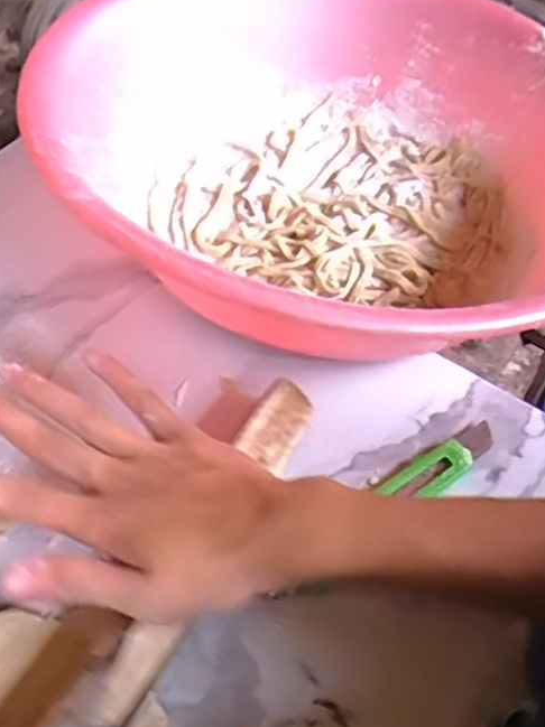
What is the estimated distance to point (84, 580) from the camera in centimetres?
35.0

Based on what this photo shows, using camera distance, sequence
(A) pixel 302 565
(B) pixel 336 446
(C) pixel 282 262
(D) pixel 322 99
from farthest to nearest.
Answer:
(D) pixel 322 99
(C) pixel 282 262
(B) pixel 336 446
(A) pixel 302 565

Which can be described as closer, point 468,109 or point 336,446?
point 336,446

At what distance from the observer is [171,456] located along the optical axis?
39.2cm

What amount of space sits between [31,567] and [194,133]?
382 millimetres

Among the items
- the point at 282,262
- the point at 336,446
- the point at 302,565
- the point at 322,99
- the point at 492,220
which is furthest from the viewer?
the point at 322,99

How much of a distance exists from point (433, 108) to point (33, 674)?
1.733ft

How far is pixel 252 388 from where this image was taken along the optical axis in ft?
1.618

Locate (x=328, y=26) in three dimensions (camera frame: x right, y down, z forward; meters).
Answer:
(0.049, -0.300, 0.647)

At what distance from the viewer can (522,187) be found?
1.919 ft

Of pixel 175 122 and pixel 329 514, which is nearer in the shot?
pixel 329 514

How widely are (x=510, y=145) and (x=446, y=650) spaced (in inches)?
15.95

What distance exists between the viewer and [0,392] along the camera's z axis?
0.397 metres

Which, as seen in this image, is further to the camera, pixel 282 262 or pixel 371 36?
pixel 371 36

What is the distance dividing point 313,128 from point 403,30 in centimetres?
11.4

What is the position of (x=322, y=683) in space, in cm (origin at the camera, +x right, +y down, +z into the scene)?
(2.6, 16.2, 38.8)

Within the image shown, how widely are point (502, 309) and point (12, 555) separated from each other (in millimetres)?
293

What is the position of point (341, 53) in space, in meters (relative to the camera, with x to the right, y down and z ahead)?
(0.062, -0.279, 0.655)

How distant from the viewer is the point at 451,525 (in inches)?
14.23

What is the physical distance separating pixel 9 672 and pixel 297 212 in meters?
0.347

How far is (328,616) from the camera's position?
1.312ft

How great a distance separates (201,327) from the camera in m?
0.501

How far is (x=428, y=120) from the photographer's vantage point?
64.9cm
